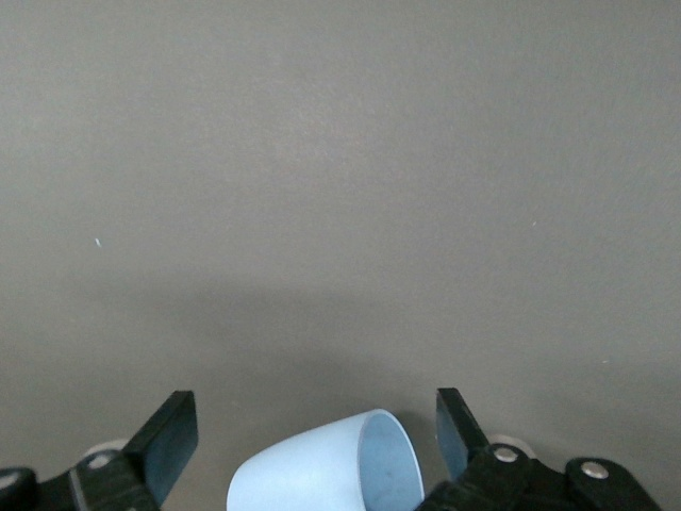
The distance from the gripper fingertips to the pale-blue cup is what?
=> 69 mm
